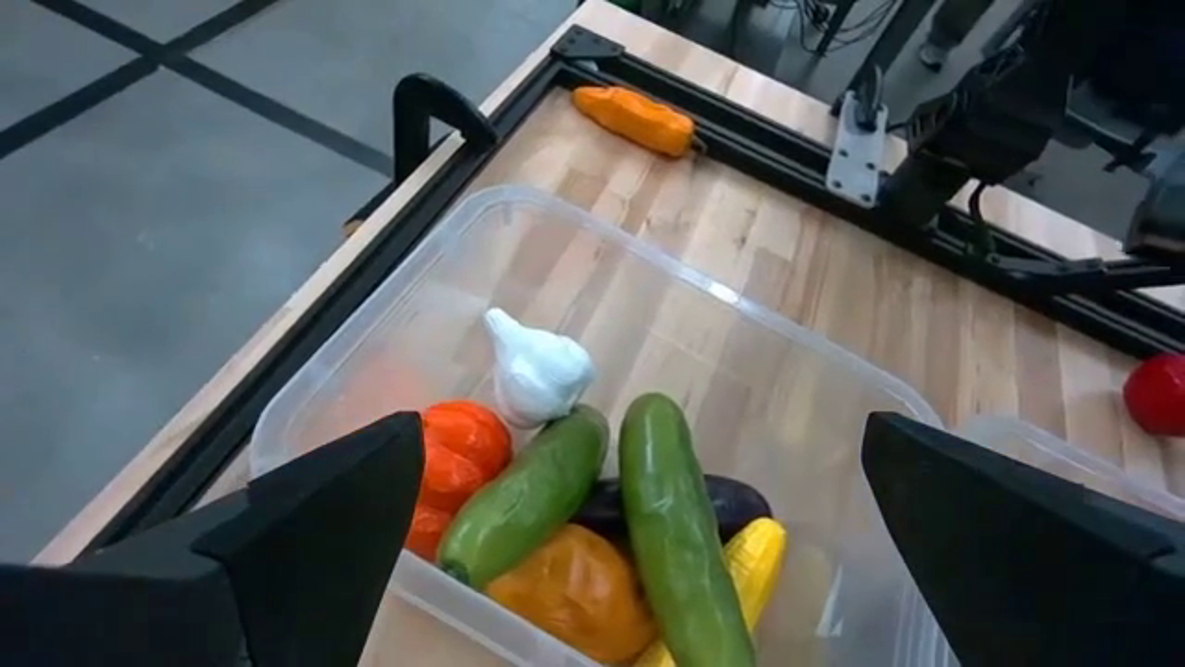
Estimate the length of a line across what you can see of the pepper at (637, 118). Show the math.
Actual size ≈ 12.2 cm
Edges: (577, 89), (692, 144)
Size in pixels = √((692 − 577)² + (144 − 89)²) = 127 px
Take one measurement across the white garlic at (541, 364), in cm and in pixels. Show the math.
Actual size ≈ 5.1 cm
Edges: (494, 370), (590, 358)
Size in pixels = √((590 − 494)² + (370 − 358)²) = 97 px
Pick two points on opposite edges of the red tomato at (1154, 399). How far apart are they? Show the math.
Actual size ≈ 6.5 cm
Edges: (1154, 358), (1154, 434)
Size in pixels = 434 − 358 = 76 px
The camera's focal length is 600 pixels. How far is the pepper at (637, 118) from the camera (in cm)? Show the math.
Distance = focal length × actual size / size in pixels = 600 × 12.2 / 127 = 57.6 cm
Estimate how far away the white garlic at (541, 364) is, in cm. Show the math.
Distance = focal length × actual size / size in pixels = 600 × 5.1 / 97 = 31.5 cm
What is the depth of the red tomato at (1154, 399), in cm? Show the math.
Distance = focal length × actual size / size in pixels = 600 × 6.5 / 76 = 51.3 cm
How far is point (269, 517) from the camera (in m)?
0.066
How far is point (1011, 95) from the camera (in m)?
0.455
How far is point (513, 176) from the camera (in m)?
0.510
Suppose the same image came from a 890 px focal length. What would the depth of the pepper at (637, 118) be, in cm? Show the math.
Distance = focal length × actual size / size in pixels = 890 × 12.2 / 127 = 85.5 cm
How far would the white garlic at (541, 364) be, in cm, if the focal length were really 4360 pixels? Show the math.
Distance = focal length × actual size / size in pixels = 4360 × 5.1 / 97 = 229.2 cm
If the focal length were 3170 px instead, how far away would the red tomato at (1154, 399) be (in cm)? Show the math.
Distance = focal length × actual size / size in pixels = 3170 × 6.5 / 76 = 271.1 cm
